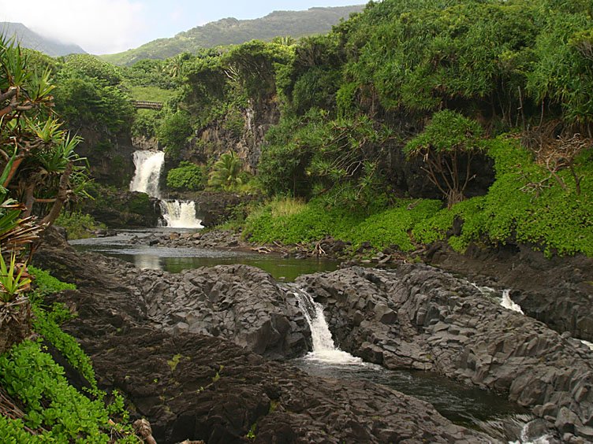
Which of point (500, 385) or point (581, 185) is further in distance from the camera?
point (581, 185)

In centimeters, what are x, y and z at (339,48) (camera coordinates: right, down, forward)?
(279, -1131, 3316)

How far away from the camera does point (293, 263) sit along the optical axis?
22687 millimetres

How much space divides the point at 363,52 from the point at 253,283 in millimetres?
19543

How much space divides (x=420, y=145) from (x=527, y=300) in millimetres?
10413

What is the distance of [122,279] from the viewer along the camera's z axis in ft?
48.8

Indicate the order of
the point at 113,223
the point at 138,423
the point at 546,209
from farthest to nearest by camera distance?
the point at 113,223
the point at 546,209
the point at 138,423

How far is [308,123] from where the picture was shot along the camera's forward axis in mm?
31229

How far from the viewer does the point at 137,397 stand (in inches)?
265

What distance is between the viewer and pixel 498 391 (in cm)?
998

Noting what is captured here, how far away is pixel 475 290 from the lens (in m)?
14.2

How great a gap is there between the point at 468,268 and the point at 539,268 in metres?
3.33

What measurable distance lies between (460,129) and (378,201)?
6.01 meters

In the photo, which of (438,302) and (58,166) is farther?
(438,302)

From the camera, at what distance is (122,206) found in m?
38.5

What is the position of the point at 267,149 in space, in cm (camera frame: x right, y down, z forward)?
(-181, -453, 3198)

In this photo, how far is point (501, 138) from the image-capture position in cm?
2309

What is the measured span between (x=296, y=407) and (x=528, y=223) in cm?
1416

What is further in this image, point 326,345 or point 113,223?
point 113,223

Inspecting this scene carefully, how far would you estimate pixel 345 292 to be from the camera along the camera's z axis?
14.2 metres

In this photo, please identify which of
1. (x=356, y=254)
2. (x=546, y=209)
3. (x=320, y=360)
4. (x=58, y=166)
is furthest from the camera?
(x=356, y=254)

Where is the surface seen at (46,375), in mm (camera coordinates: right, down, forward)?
(-2500, 1544, 5075)

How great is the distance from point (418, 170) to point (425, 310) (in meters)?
14.3
